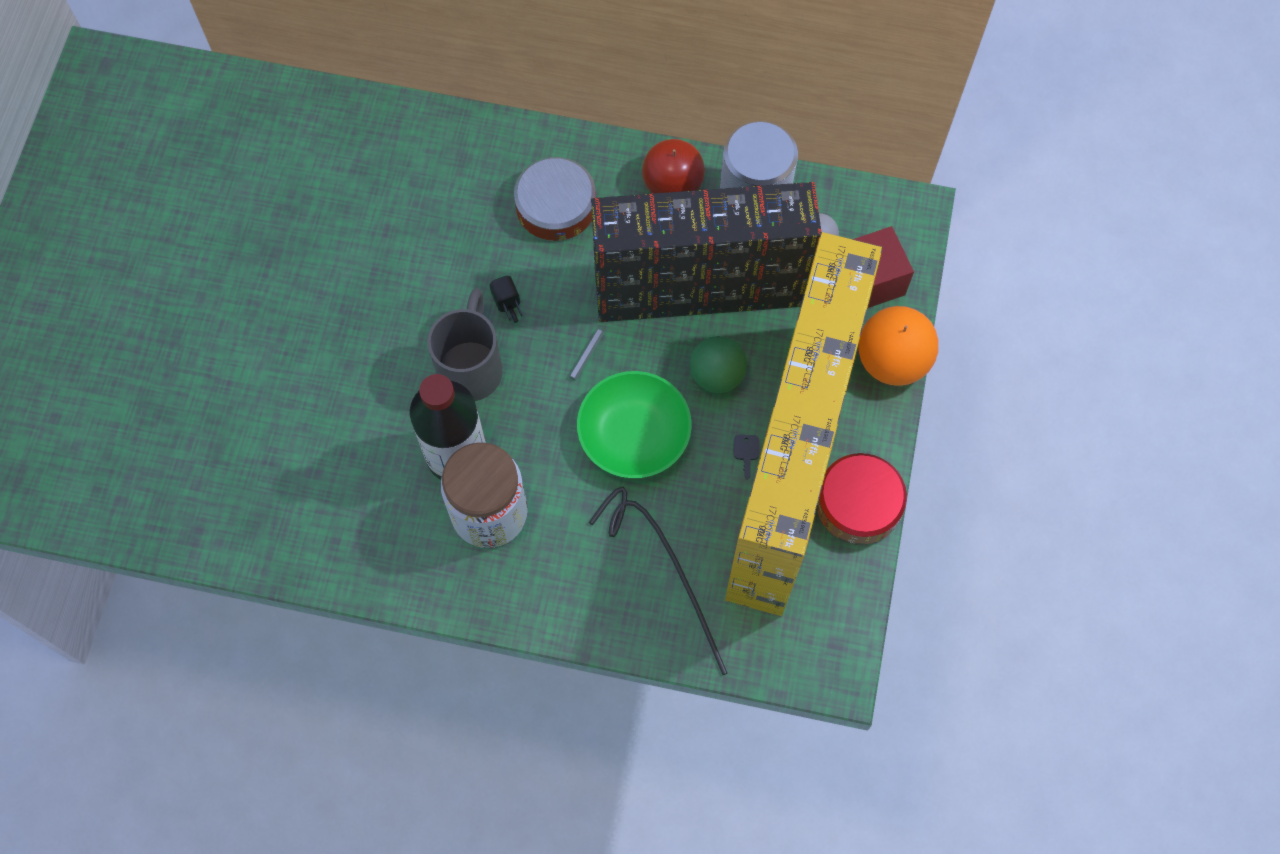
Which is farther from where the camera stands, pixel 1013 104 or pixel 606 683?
pixel 1013 104

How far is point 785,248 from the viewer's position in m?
1.486

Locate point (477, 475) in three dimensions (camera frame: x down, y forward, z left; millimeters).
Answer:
(44, 1435, 149)

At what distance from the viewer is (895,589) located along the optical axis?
2164mm

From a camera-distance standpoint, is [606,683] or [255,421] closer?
[255,421]

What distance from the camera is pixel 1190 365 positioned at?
2.284m

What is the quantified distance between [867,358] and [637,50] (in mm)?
636

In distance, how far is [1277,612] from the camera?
2.154 m

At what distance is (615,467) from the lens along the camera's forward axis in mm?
1537

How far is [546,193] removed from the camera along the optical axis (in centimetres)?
162.0

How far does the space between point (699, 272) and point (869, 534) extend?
0.301 metres

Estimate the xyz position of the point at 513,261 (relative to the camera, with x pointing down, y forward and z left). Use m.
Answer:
(-0.173, 1.632, 0.132)

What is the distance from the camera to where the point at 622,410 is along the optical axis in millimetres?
1569

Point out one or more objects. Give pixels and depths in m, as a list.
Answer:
- mug (467, 348): 1.592 m

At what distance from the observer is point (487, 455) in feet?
4.729

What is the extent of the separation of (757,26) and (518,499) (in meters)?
0.740

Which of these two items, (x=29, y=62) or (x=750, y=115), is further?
(x=750, y=115)

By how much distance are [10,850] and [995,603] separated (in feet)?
4.432
